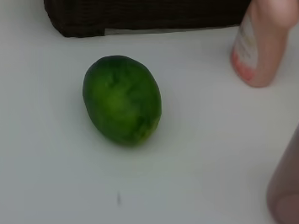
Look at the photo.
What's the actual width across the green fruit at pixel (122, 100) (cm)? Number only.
6.4
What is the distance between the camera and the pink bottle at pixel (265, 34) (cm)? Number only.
44.5
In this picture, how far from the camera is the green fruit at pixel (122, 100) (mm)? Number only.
420
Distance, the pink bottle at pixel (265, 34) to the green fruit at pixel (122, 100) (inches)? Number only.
5.5
